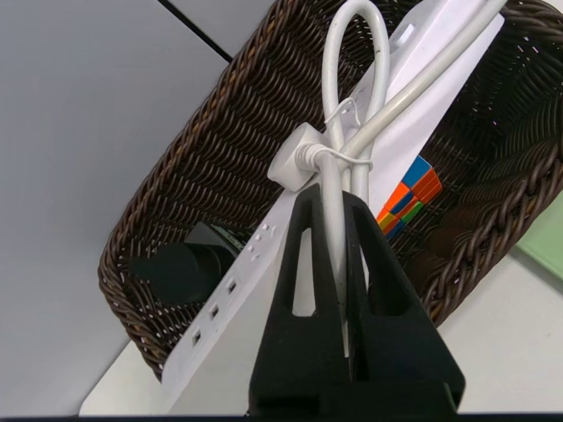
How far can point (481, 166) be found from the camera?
26.3cm

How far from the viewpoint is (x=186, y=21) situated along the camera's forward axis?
23.1 centimetres

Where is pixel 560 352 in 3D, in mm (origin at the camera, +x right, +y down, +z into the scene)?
(181, 92, 232)

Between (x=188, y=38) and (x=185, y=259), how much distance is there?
0.140m

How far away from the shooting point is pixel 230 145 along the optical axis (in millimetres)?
284

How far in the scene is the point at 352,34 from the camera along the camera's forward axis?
0.283 meters

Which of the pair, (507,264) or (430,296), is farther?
(507,264)

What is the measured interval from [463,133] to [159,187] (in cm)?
22.4

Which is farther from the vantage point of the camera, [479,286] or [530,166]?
[479,286]

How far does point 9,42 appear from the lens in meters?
0.186

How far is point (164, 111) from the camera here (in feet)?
0.854

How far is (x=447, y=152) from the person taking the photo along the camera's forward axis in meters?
0.277

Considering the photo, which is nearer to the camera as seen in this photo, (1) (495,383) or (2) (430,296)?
(2) (430,296)

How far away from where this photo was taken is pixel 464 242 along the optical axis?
0.184 meters

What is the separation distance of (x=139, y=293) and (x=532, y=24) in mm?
290

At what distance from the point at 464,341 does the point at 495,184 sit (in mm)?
120

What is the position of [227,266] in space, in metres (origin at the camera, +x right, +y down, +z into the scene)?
(-0.029, 0.031, 0.211)

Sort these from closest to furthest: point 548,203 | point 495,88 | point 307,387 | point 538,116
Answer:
point 307,387 → point 548,203 → point 538,116 → point 495,88

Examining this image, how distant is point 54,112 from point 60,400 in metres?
0.321

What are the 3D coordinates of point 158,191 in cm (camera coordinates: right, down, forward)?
(-8.6, -1.4, 27.0)

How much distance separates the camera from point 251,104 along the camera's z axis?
0.270 meters

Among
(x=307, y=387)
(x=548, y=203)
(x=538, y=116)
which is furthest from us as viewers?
(x=538, y=116)

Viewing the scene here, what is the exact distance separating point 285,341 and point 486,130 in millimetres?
245
